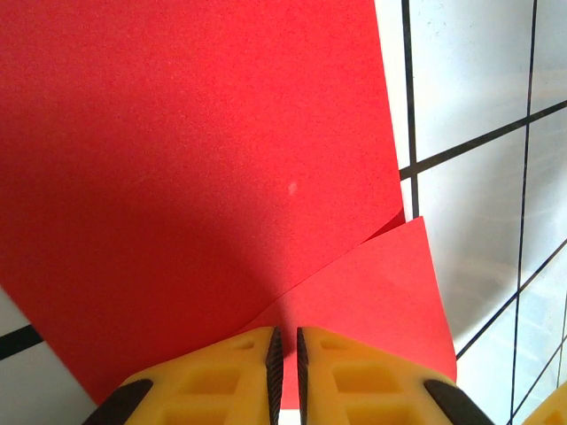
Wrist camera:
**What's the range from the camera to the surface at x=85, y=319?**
I'd say 6.5 cm.

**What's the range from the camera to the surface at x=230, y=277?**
I'd say 8.3 cm.

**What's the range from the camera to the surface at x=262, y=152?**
I'd say 8.2 cm.

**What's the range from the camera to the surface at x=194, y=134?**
I'd say 7.2 cm.

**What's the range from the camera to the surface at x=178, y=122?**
I'd say 6.9 cm.

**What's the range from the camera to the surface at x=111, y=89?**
I'd say 6.1 cm.

